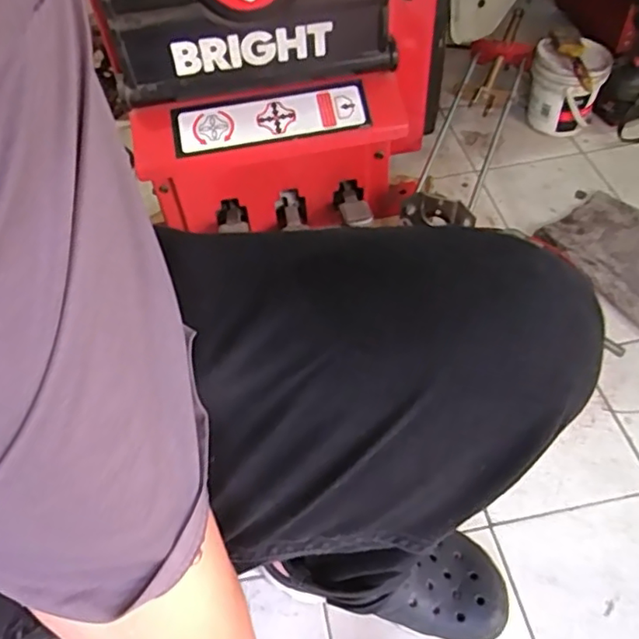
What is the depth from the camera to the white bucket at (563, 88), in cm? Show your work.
Opposite edges: (548, 37), (548, 135)
True span across the line of sight ≈ 17.4 cm
Span in pixels = 135 - 37 = 98 px
Focal length ≈ 600 px
Distance from the camera = focal length · true span / span in pixels = 600 · 17.4 / 98 = 106.5 cm
